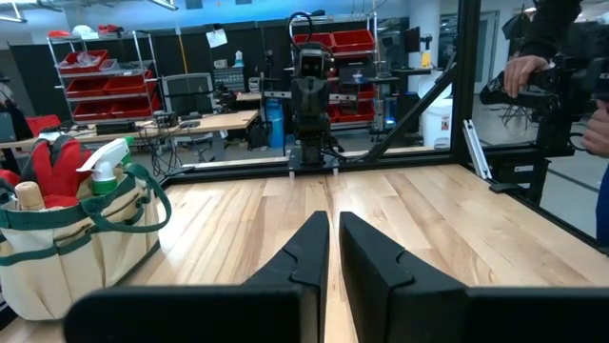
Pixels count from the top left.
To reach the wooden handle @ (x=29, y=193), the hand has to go left.
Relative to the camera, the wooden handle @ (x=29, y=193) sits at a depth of 31.5 cm.
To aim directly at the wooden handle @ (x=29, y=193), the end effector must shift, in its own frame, down.
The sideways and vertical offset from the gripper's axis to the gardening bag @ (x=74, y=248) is 25.7 cm left and 12.9 cm down.
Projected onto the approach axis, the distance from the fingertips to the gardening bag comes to 18.0 cm.
